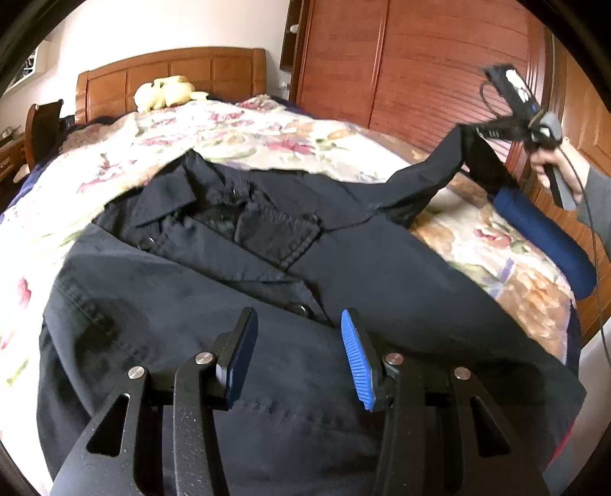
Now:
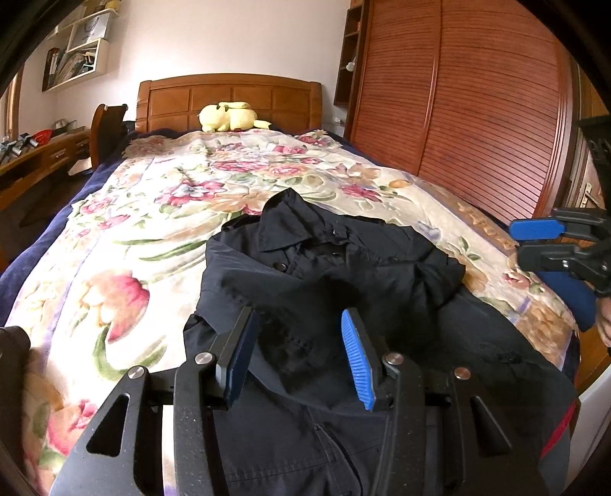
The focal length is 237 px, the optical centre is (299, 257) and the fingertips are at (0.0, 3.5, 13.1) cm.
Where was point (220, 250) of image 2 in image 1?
[85, 233]
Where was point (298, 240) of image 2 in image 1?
[177, 206]
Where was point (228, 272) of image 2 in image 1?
[73, 258]
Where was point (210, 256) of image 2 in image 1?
[75, 242]
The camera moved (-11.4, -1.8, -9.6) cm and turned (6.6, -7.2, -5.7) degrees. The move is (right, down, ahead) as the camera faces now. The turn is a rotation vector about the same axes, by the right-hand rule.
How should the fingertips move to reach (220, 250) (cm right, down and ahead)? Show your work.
In image 1: (85, 233)
Lens distortion: too large to triangulate
Estimated depth ≈ 32.9 cm
Right of the camera ≈ -11.4 cm
Down from the camera ≈ -1.0 cm
From the fingertips = (right, down, depth) − fingertips = (-11.4, -1.0, 32.9) − (0.0, 3.5, 13.1) = (-11.4, -4.5, 19.8) cm
If I closed now, would that point be between the fingertips? no
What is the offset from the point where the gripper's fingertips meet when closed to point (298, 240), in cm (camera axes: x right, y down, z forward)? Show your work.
In image 1: (177, 206)
Lens distortion: too large to triangulate
Estimated depth ≈ 39.1 cm
Right of the camera = (x − centre x) × depth / focal length = (298 − 299) × 39.1 / 237 = -0.2 cm
Down from the camera = (y − centre y) × depth / focal length = (240 − 257) × 39.1 / 237 = -2.8 cm
From the fingertips = (right, down, depth) − fingertips = (-0.2, -2.8, 39.1) − (0.0, 3.5, 13.1) = (-0.2, -6.3, 26.0) cm
If I closed now, would that point be between the fingertips? no
